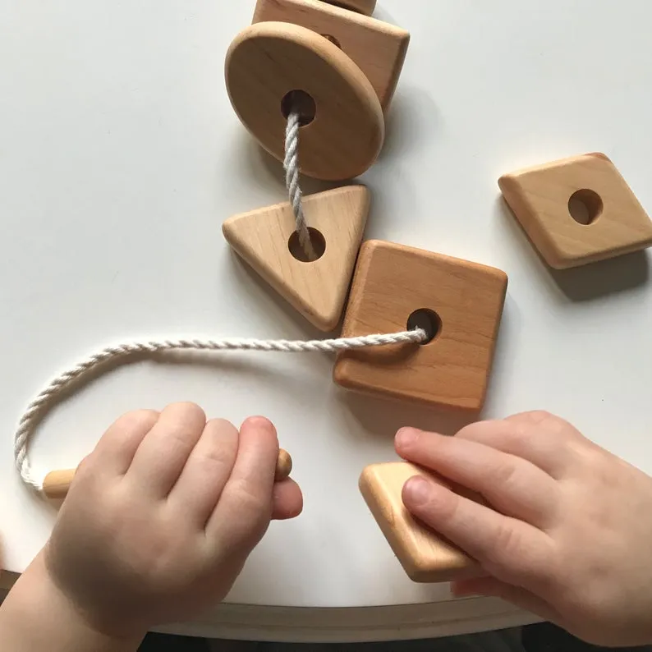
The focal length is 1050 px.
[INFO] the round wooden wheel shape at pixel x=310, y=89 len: 61 mm
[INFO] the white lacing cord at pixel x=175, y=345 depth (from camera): 359 mm
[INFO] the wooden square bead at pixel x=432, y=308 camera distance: 360 mm
